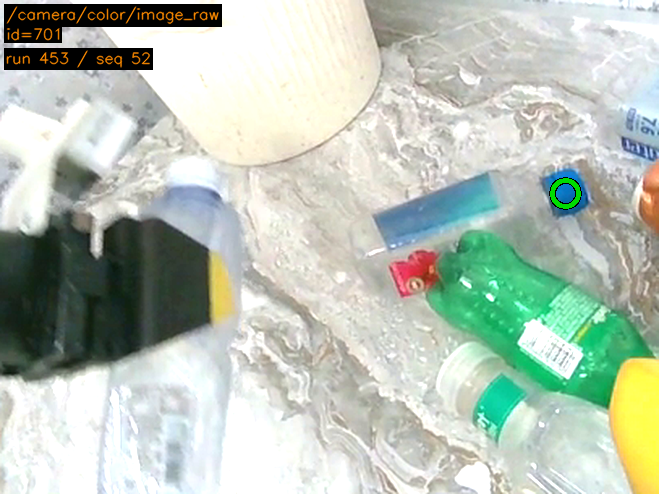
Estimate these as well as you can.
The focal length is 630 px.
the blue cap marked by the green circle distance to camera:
0.424 meters.
